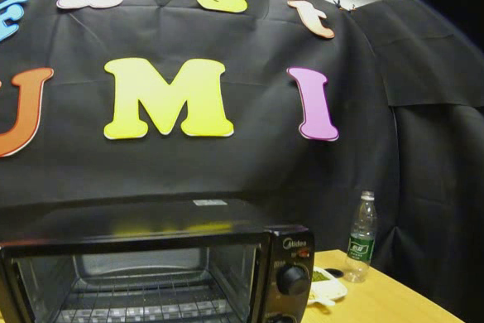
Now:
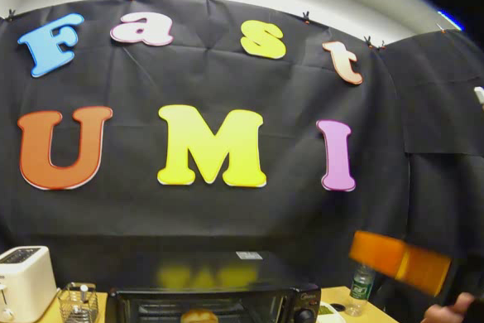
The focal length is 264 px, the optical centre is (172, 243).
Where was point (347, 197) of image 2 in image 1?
[331, 149]
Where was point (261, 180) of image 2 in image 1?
[227, 129]
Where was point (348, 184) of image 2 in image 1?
[330, 133]
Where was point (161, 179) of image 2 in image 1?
[109, 134]
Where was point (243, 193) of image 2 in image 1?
[207, 144]
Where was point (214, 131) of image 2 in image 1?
[169, 80]
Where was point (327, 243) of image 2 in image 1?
[313, 199]
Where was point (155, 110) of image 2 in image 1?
[101, 65]
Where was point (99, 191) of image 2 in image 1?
[40, 155]
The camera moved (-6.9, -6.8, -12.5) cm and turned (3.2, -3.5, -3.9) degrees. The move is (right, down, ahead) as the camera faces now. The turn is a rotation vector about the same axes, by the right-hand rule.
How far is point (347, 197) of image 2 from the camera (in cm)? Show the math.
In image 1: (331, 149)
Lens distortion: too large to triangulate
Depth by eye ≈ 75.2 cm
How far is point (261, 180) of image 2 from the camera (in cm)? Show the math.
In image 1: (227, 129)
Lens distortion: too large to triangulate
Depth by eye ≈ 74.2 cm
